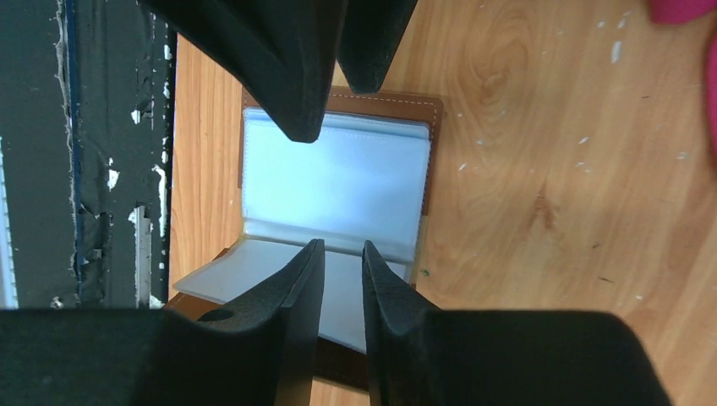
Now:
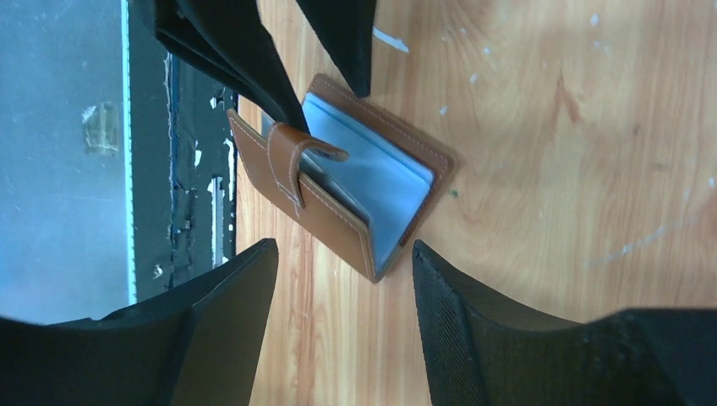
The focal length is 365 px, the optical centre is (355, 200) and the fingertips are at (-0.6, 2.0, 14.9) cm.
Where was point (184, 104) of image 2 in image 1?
[90, 108]
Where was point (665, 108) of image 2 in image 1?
[621, 233]
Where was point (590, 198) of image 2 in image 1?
[547, 295]
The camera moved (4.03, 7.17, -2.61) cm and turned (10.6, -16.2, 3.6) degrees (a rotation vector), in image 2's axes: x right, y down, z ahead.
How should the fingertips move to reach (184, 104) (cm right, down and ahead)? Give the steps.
In image 1: (90, 108)
Lens distortion: small
Without the rotation = (90, 108) rotated by (-10.6, 16.2, -3.6) degrees = (225, 197)
Disparity in y = 197 − 104 = 93 px
Pixels from centre = 197 − 200 = -3 px
Depth = (focal length × move down − pixels from centre × move ahead) / disparity = (365 × 7.17 − (-3) × (-2.61)) / 93 = (2617.05 − 7.83) / 93 = 2609.22 / 93 = 28.1 cm
Right of the camera = (x − centre x) × depth / focal length = (184 − 355) × 28.1 / 365 = -13.2 cm
Down from the camera = (y − centre y) × depth / focal length = (104 − 200) × 28.1 / 365 = -7.4 cm
Offset = (right, down, depth) − fingertips = (-13.2, -7.4, 28.1) − (-0.6, 2.0, 14.9) = (-12.6, -9.4, 13.2) cm
Would the fingertips close on that exact spot? no
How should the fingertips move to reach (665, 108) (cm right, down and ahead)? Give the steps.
In image 1: (621, 233)
Lens distortion: small
Without the rotation = (621, 233) rotated by (-10.6, 16.2, -3.6) degrees = (848, 299)
Disparity in y = 299 − 108 = 191 px
Pixels from centre = 299 − 200 = 99 px
Depth = (focal length × move down − pixels from centre × move ahead) / disparity = (365 × 7.17 − 99 × (-2.61)) / 191 = (2617.05 − (-258.39)) / 191 = 2875.44 / 191 = 15.1 cm
Right of the camera ≈ 13.0 cm
Down from the camera ≈ -3.9 cm
Offset = (right, down, depth) − fingertips = (13.0, -3.9, 15.1) − (-0.6, 2.0, 14.9) = (13.6, -5.9, 0.2) cm
Would the fingertips close on that exact spot? no
